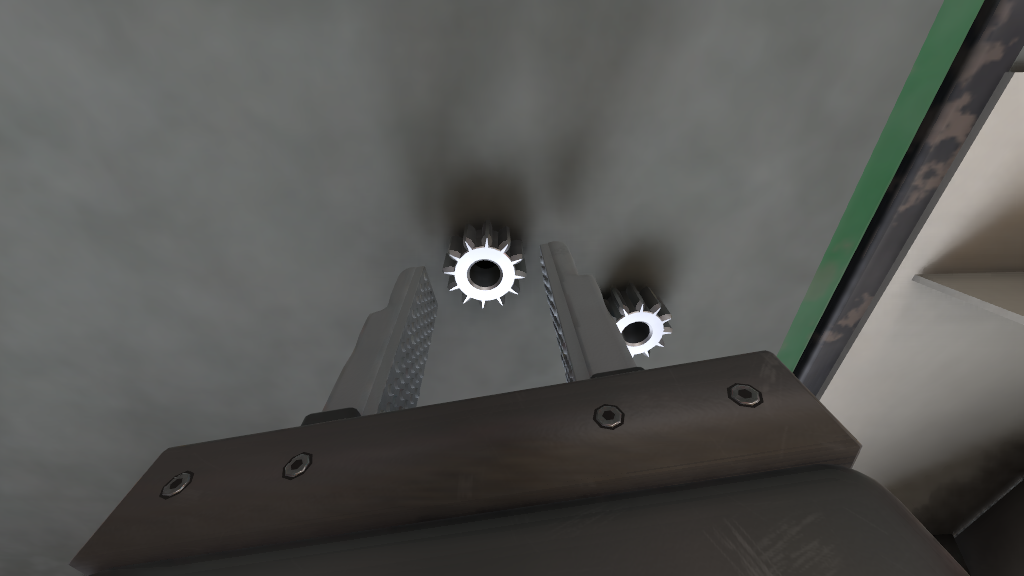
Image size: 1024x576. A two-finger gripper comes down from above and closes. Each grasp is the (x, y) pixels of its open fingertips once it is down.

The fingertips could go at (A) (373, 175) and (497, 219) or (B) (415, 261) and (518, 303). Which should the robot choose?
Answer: B

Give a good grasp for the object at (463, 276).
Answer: [[418, 254], [549, 261]]

